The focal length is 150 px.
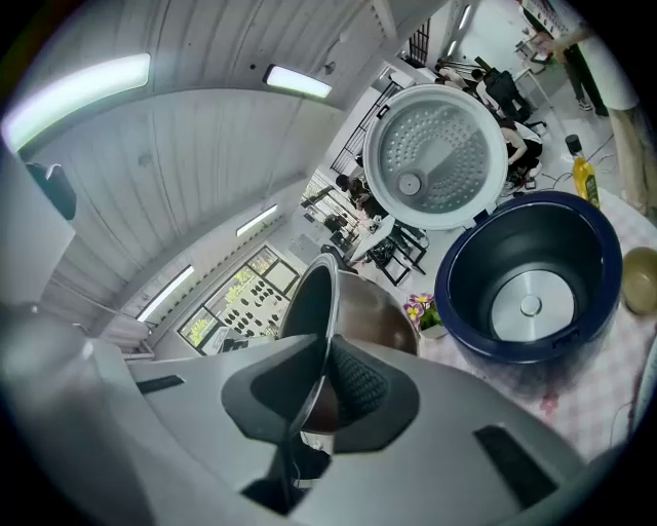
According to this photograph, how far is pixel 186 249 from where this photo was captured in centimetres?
193.3

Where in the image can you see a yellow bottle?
(581, 176)

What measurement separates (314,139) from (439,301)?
382.2 centimetres

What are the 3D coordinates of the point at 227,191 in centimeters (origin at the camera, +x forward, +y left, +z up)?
(214.3, 164.4, 111.9)

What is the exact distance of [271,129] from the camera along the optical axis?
71.18 inches

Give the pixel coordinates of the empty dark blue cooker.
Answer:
[529,277]

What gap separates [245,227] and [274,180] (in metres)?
1.219

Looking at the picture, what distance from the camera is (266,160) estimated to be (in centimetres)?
233.8

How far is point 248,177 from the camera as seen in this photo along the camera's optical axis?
91.54 inches

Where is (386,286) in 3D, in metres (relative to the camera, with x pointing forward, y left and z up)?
(2.333, -0.919, -0.410)

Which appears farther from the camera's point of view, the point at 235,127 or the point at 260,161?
the point at 260,161

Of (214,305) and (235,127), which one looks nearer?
(235,127)

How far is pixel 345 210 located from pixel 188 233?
12.435ft

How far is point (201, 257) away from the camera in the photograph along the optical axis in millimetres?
2659

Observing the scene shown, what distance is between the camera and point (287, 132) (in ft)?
6.912

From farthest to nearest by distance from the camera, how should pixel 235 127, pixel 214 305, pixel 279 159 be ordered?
pixel 214 305
pixel 279 159
pixel 235 127

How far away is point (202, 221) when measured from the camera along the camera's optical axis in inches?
83.22

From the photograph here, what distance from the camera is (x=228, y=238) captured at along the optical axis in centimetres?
316.6

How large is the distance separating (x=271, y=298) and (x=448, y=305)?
4427mm
